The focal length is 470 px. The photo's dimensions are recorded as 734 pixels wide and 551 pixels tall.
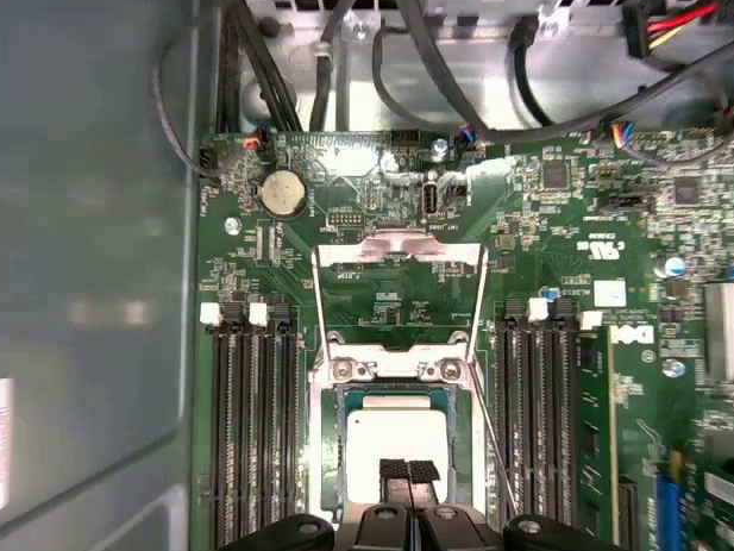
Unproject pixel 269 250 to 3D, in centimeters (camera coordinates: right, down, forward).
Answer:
(-4.4, -1.1, 21.4)

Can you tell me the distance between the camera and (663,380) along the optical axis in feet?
0.661

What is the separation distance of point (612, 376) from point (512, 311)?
0.043m

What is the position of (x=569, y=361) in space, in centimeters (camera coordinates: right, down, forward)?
(8.7, 3.7, 19.9)

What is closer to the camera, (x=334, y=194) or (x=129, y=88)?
(x=129, y=88)

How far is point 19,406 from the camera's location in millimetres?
114

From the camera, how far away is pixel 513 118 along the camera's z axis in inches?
8.98

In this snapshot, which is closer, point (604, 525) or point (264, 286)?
point (604, 525)

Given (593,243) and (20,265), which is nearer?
(20,265)

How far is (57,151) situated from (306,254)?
105 millimetres

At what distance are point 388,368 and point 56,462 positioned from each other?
0.394 feet

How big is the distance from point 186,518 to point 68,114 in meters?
0.169

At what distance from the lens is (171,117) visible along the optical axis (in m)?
0.197

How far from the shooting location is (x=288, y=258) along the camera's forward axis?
214mm

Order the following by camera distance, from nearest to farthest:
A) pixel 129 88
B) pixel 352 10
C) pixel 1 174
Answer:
pixel 1 174, pixel 129 88, pixel 352 10

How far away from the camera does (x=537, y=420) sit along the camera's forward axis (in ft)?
0.655

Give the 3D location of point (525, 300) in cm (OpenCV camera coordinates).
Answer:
(7.0, 1.1, 20.7)

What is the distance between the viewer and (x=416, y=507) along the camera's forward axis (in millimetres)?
117

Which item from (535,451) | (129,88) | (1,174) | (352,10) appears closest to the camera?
(1,174)

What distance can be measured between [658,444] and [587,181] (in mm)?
119

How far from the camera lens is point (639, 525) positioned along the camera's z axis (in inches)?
7.74

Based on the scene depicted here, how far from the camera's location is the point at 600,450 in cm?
17.7

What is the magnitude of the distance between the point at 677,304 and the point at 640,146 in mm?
72
